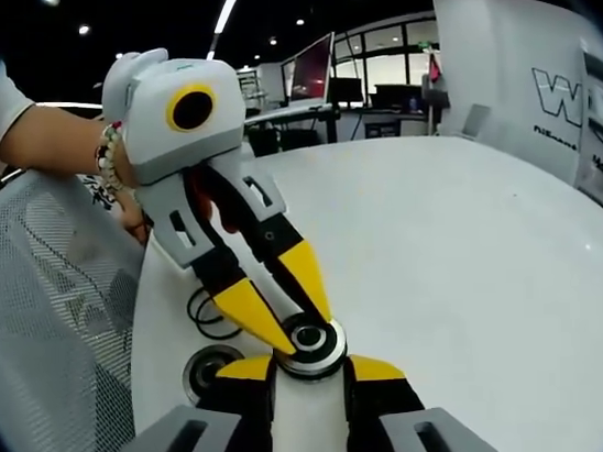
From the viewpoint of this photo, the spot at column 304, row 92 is 69.2 cm away.
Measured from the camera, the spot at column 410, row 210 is 27.1 cm away.
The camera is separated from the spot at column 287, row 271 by 12.7 cm.
